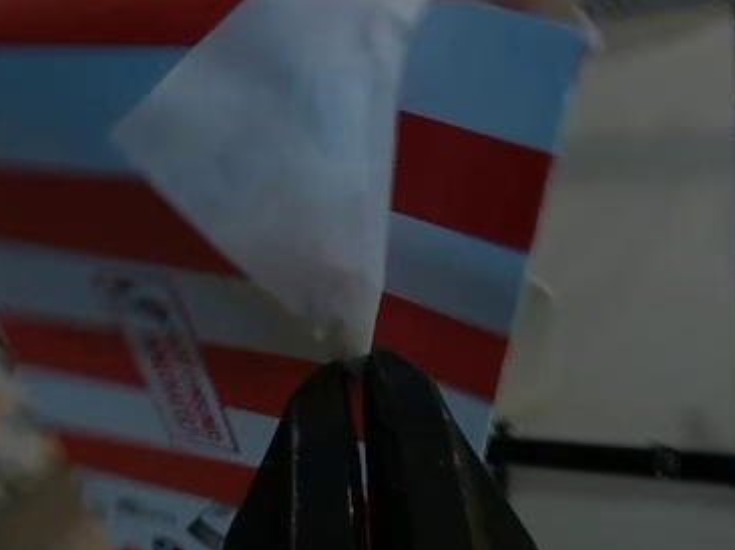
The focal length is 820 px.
pixel (434,340) observed depth (inches) = 5
sensor-to-carton at (89,211) distance (inches) = 5
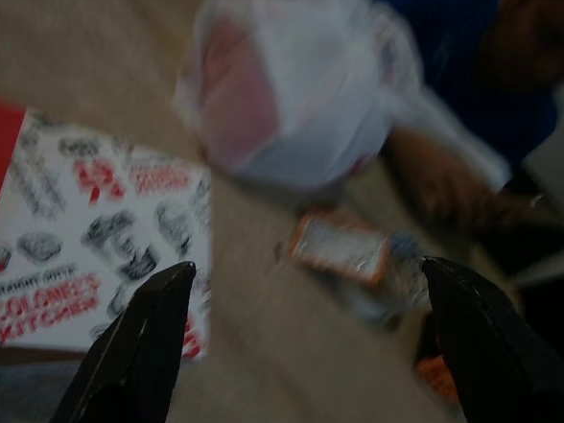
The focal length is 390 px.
pixel (48,242) observed depth (inches) = 9
sensor-to-small orange-and-white packet at (340,249) distance (inches) = 13
